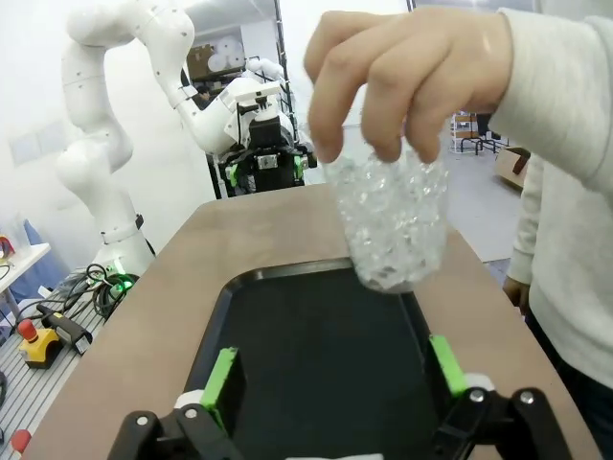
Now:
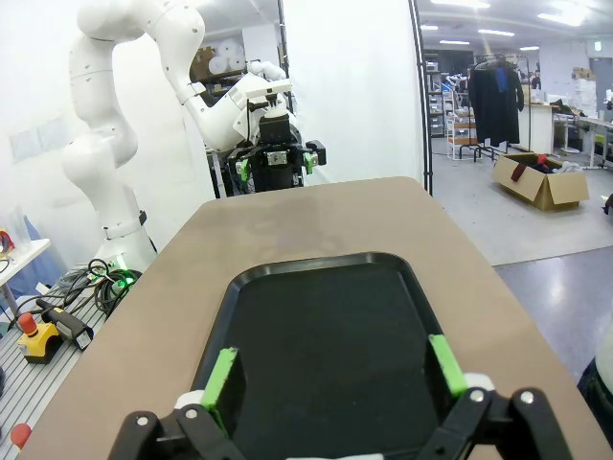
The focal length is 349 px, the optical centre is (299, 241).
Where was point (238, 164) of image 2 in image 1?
[227, 169]
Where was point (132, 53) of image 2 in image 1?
[128, 55]
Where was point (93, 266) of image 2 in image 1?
[91, 271]
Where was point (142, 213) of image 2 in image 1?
[138, 217]
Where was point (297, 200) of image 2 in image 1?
[292, 202]
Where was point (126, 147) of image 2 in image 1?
[121, 151]
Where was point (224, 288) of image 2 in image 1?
[217, 293]
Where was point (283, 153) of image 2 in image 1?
[274, 157]
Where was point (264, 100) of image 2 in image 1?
[254, 103]
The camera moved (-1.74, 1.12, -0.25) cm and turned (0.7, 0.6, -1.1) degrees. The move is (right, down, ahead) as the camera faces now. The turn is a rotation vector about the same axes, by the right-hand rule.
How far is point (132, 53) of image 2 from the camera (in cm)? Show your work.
Match in image 1: (128, 55)
Lens distortion: too large to triangulate
Depth ≈ 143.5 cm
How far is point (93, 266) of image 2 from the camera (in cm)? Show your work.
Match in image 1: (91, 271)
Lens distortion: too large to triangulate
Depth ≈ 74.1 cm
